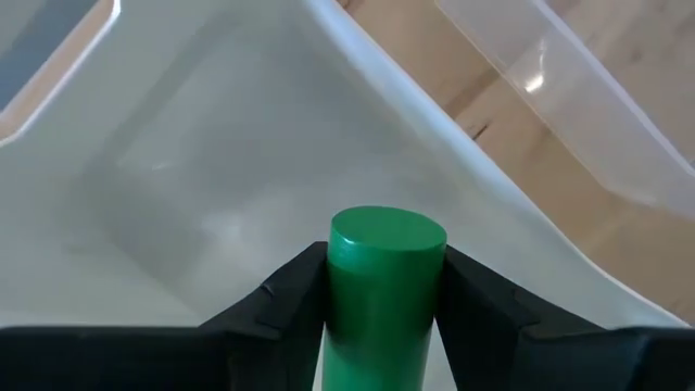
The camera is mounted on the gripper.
Q1. What's the camera's distance to the green round block at <388, 273>?
A1. 81 mm

